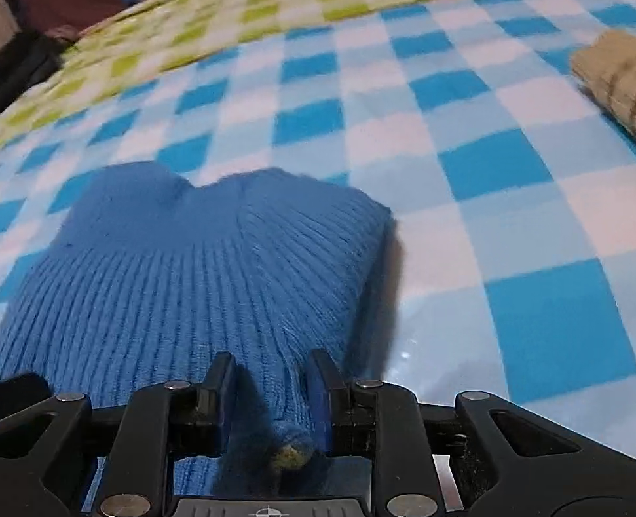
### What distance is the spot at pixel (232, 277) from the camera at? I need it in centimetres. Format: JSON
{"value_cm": 18.6}

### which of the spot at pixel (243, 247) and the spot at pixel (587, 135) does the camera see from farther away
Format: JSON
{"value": "spot at pixel (587, 135)"}

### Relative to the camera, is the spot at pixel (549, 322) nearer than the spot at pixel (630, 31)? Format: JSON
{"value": true}

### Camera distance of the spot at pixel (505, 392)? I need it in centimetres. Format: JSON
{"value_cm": 17.1}

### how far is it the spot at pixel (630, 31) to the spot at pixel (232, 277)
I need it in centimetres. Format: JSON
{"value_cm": 42.6}

